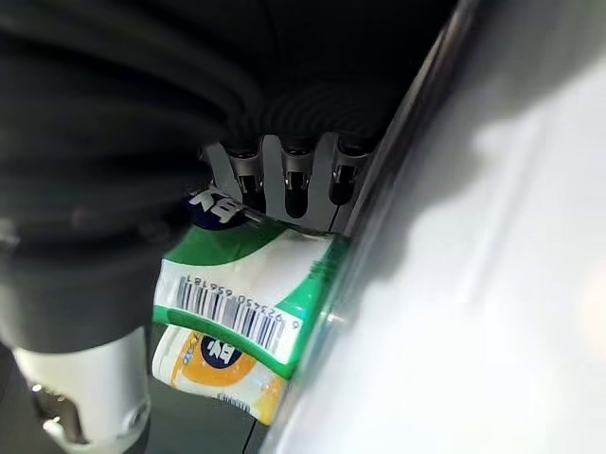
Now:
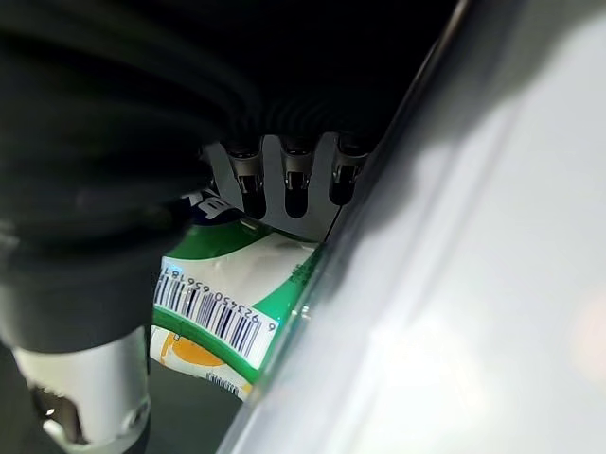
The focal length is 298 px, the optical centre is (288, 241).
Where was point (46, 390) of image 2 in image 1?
on the gripper
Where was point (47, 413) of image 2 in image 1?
on the gripper
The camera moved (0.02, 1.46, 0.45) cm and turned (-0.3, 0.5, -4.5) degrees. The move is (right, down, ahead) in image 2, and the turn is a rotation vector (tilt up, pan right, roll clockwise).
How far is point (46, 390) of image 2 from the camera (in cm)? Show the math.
Same point in image 1: it moves with the camera, so can't triangulate
Depth by eye ≈ 5.4 cm
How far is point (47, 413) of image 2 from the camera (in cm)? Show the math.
Same point in image 1: it moves with the camera, so can't triangulate
Depth by eye ≈ 5.7 cm
